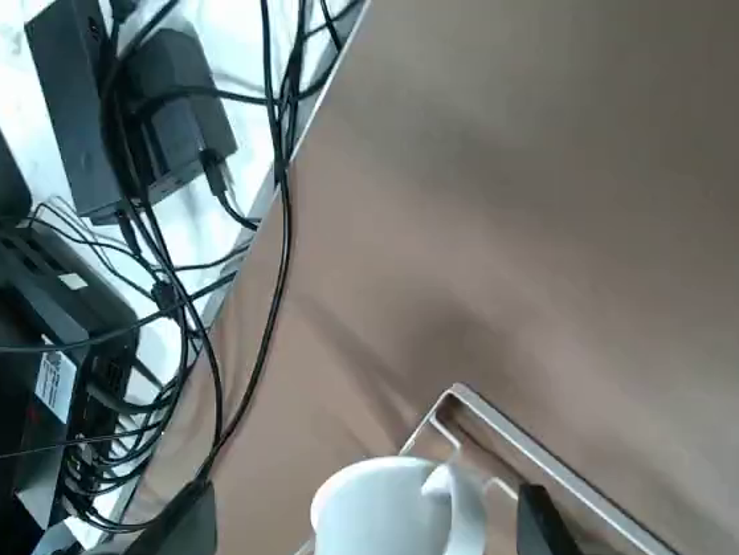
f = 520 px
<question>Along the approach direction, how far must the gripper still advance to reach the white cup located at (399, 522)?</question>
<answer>Approximately 0.034 metres</answer>
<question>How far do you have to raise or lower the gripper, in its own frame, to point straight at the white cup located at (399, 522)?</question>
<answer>Down by 0.028 metres</answer>
